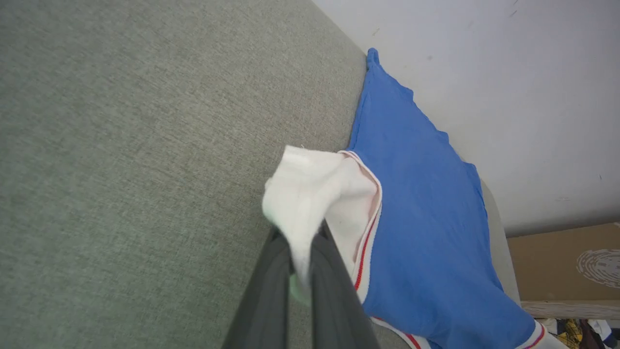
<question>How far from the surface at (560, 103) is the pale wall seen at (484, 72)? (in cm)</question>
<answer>20.2 centimeters</answer>
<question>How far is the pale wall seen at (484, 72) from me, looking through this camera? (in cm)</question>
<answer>51.6 centimeters</answer>
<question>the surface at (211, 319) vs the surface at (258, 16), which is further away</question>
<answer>the surface at (258, 16)</answer>
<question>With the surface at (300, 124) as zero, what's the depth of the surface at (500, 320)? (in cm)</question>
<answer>4.5 centimeters</answer>
